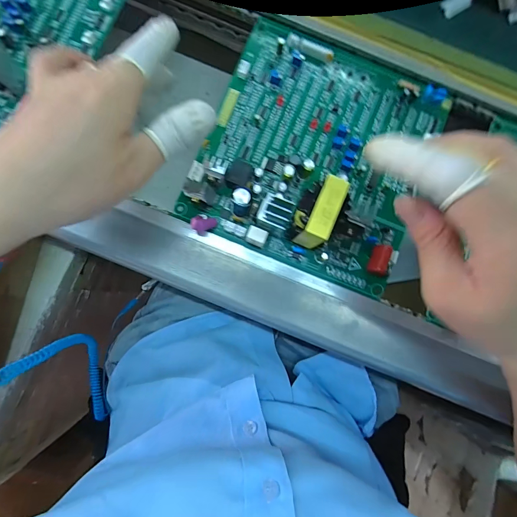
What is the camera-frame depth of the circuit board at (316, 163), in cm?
24.6
